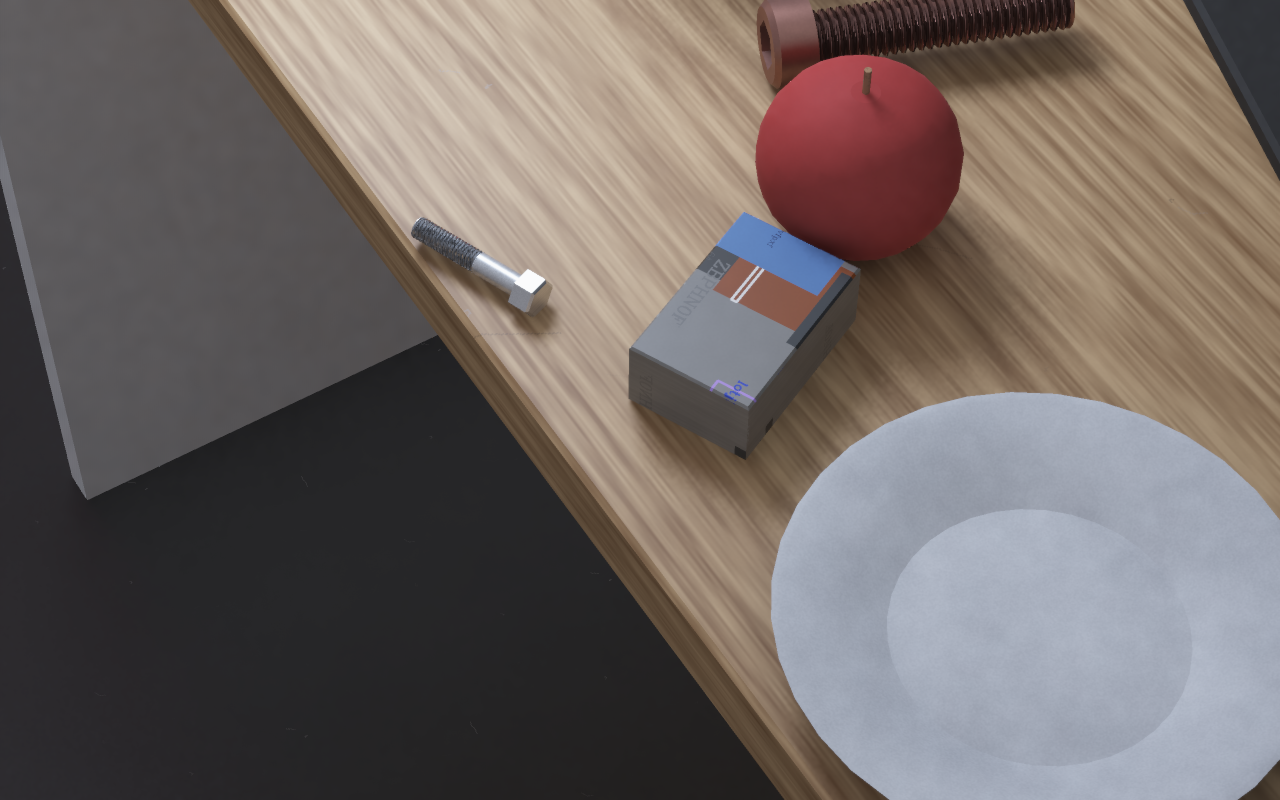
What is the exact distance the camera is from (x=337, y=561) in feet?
5.581

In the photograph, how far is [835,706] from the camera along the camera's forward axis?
868mm

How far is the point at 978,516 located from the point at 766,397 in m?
0.075

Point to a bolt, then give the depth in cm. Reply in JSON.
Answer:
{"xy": [486, 267], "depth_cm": 97.5}

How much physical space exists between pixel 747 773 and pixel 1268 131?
0.690m

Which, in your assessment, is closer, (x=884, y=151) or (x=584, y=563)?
(x=884, y=151)

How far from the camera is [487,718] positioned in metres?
1.639

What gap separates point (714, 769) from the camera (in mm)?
1621

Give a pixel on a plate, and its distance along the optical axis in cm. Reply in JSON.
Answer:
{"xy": [1035, 607], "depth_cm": 90.3}

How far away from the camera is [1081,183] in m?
1.012

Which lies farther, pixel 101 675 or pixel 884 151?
pixel 101 675

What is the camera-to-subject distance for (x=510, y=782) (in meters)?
1.615

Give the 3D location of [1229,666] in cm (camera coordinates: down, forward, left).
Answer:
(7.9, 88.4, -17.5)

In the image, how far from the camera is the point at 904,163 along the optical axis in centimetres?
94.5

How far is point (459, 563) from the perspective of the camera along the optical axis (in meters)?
1.701

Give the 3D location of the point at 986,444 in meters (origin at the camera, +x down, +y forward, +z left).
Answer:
(0.014, 0.929, -0.108)

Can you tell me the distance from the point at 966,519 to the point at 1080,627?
0.166ft

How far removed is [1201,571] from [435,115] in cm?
30.9

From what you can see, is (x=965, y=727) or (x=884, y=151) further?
(x=884, y=151)
